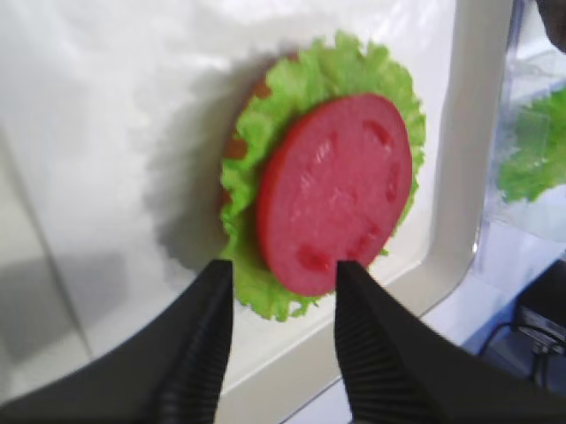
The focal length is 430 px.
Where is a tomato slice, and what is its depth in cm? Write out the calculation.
Location: (337, 180)
Opposite edges: (279, 281), (388, 100)
Size in pixels = sqrt((388 - 279)^2 + (281 - 100)^2) = 211 px
Physical size: about 8.0 cm
Distance from the camera = focal length * physical size / size in pixels = 430 * 8.0 / 211 = 16.3 cm
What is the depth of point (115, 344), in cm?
16.4
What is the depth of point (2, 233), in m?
0.13
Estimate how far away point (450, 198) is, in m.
0.27
